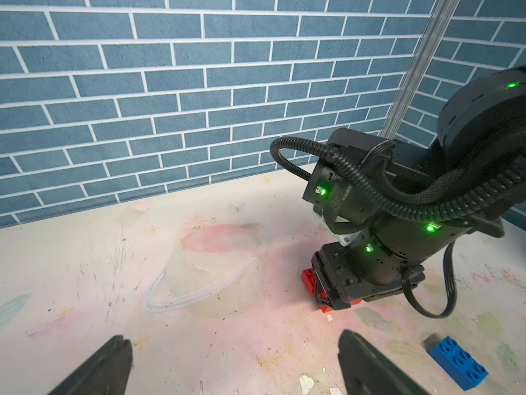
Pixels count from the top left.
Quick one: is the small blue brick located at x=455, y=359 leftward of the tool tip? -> no
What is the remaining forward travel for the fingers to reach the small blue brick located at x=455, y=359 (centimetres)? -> 11.1 centimetres forward.
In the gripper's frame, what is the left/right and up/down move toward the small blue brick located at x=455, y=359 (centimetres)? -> 28.6 centimetres right; 20.0 centimetres down.
